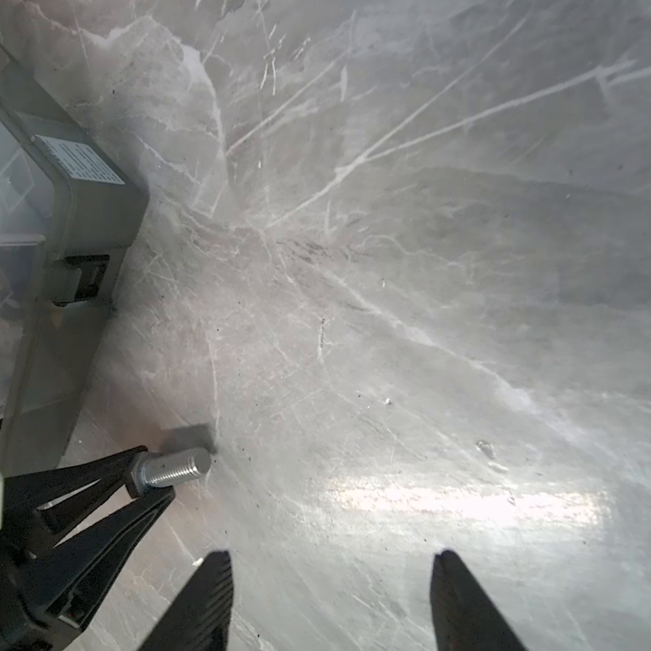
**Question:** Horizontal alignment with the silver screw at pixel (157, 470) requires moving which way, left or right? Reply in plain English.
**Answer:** To grasp the silver screw at pixel (157, 470), the jaws have to slide left.

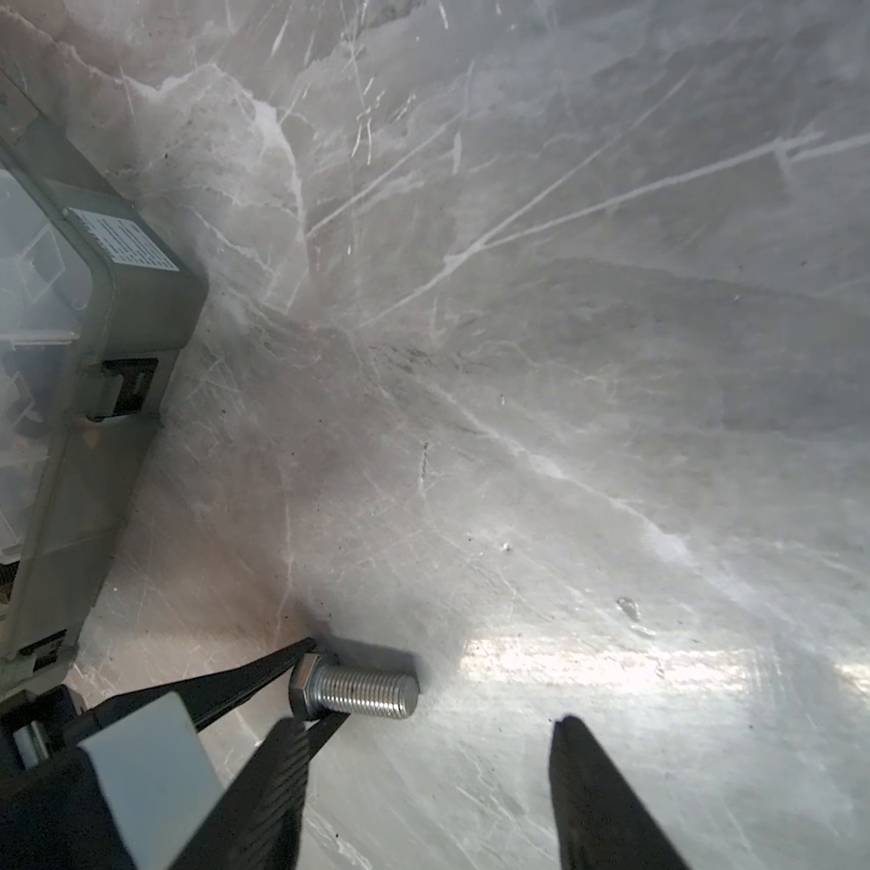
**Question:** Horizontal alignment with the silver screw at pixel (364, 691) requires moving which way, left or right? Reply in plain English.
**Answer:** To grasp the silver screw at pixel (364, 691), the jaws have to slide left.

